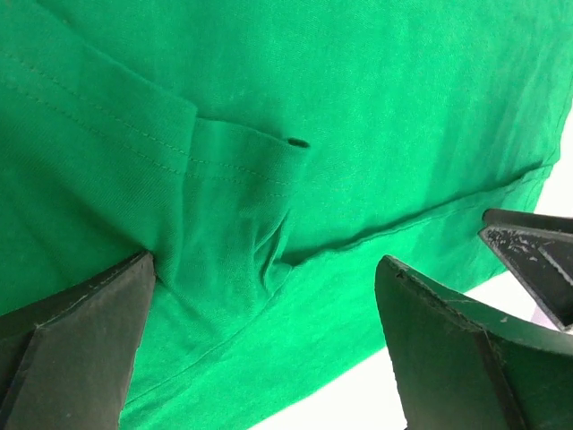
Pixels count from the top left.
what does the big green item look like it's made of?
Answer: soft woven or knit fabric
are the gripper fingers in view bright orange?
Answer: No, the gripper fingers are black or dark grey.
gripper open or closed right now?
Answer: open, fingers apart
depth of the spot @ [231, 216]
Give it in millimeters. Answer in JSON.
Answer: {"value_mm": 165}
I want to know how far the spot at [297, 412] is from the camera. Give it in millimeters. Answer in JSON.
Answer: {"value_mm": 266}
